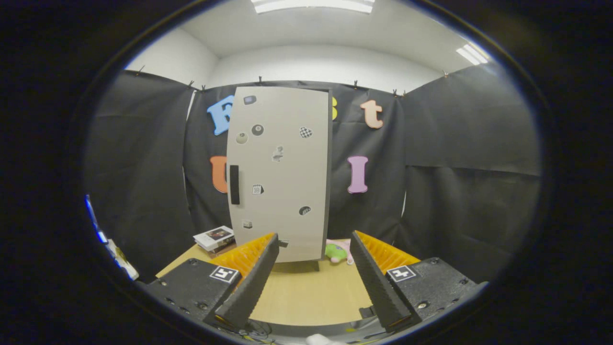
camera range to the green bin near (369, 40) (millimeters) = not found
